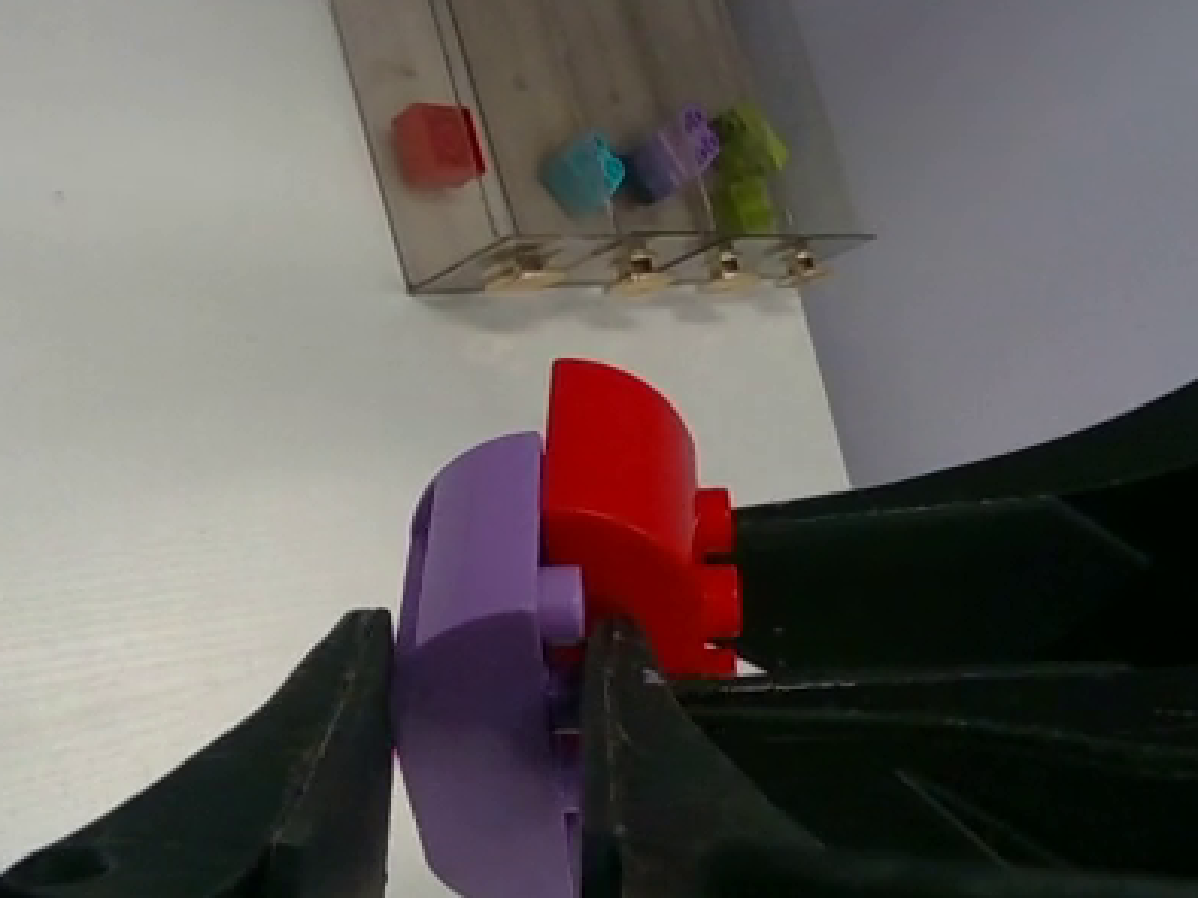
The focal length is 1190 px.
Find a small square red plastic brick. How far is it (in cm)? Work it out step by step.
Location: (441, 156)
Edges: (428, 104), (449, 186)
Span in the image = sqrt((449 - 428)^2 + (186 - 104)^2) = 85 px
True span: about 3.7 cm
Depth = focal length * true span / span in the image = 1190 * 3.7 / 85 = 51.8 cm
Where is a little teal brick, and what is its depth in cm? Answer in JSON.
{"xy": [580, 174], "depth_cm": 58.9}
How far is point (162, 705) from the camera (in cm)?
39.5
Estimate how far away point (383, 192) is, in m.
0.520
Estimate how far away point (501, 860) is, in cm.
14.9
